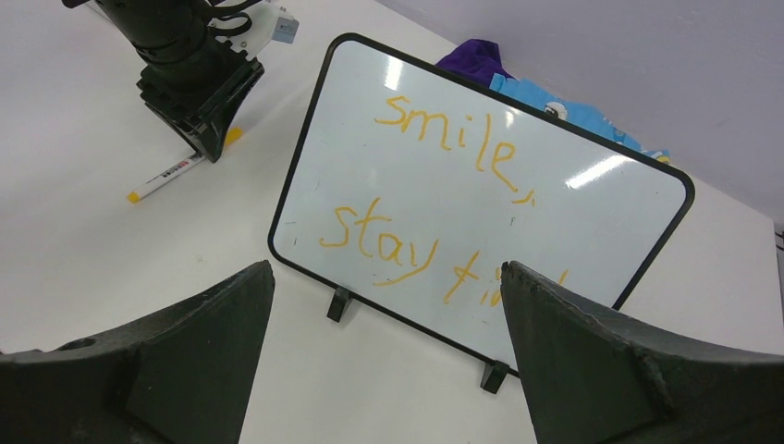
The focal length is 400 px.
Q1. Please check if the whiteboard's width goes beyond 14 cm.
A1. Yes

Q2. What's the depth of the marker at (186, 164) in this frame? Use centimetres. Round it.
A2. 44 cm

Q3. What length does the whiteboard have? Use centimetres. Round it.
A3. 30 cm

